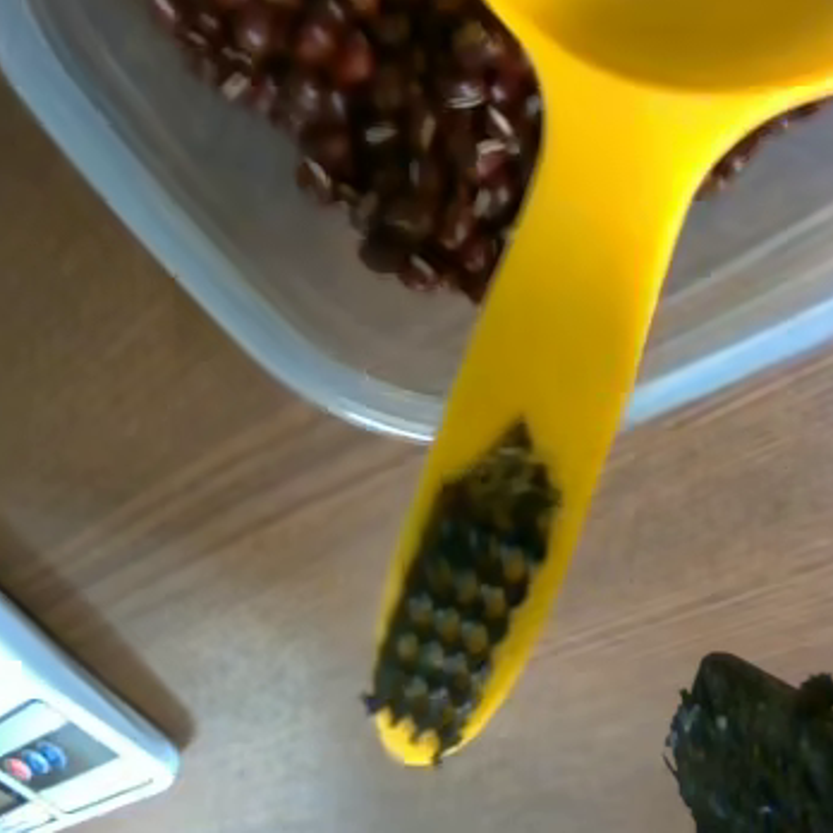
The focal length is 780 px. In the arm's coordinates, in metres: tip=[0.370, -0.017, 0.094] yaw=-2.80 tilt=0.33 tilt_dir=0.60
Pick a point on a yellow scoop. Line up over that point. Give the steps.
Yellow scoop: pixel (676, 53)
Going straight down, the gripper lands at: (360, 588)
Error right in the picture ~ 0.028 m
Error up in the picture ~ 0.069 m
Picture right, in the arm's axes = (cos(yaw), sin(yaw)) = (cos(-2.80), sin(-2.80)) = (-0.942, -0.335)
Picture up, in the arm's axes = (-sin(yaw), cos(yaw)) = (0.335, -0.942)
Move = error right * picture right + error up * picture up = 0.028 * (-0.942, -0.335) + 0.069 * (0.335, -0.942) = (-0.003, -0.074) m
Target = tip + move = (0.370, -0.017) + (-0.003, -0.074) = (0.367, -0.091) m
Length of the move = sqrt((-0.003)**2 + (-0.074)**2) = 0.074 m
Already lined up (within 0.02 m)? 0.074 >= 0.02, so no
